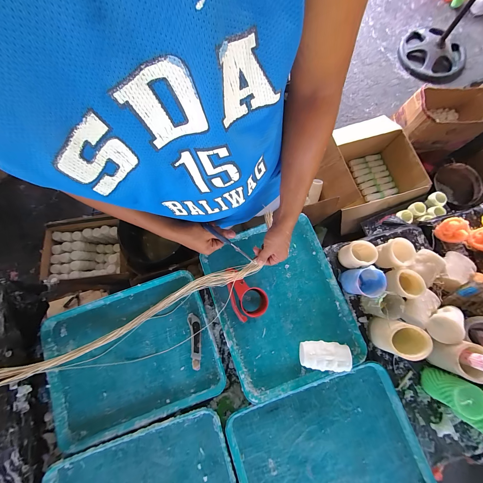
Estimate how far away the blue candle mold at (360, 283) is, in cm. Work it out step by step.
Opposite edges: (339, 281), (386, 281)
Real size across the view ≈ 12.9 cm
Size in pixels = 386 − 339 = 47 px
Focal length ≈ 220 px
Distance from the camera = focal length × real size ÷ size in pixels = 220 × 12.9 ÷ 47 = 60.4 cm
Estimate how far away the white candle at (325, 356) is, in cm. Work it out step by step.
Opposite edges: (298, 354), (352, 358)
Real size across the view ≈ 14.0 cm
Size in pixels = √((352 − 298)² + (358 − 354)²) = 54 px
Distance from the camera = focal length × real size ÷ size in pixels = 220 × 14.0 ÷ 54 = 57.0 cm
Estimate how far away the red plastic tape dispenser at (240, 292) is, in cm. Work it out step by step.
Opposite edges: (241, 278), (256, 317)
Real size across the view ≈ 11.6 cm
Size in pixels = √((256 − 241)² + (317 − 278)²) = 42 px
Distance from the camera = focal length × real size ÷ size in pixels = 220 × 11.6 ÷ 42 = 60.8 cm
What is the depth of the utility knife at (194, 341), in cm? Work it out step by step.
Opposite edges: (193, 313), (198, 370)
Real size across the view ≈ 15.8 cm
Size in pixels = √((198 − 193)² + (370 − 313)²) = 57 px
Distance from the camera = focal length × real size ÷ size in pixels = 220 × 15.8 ÷ 57 = 61.0 cm
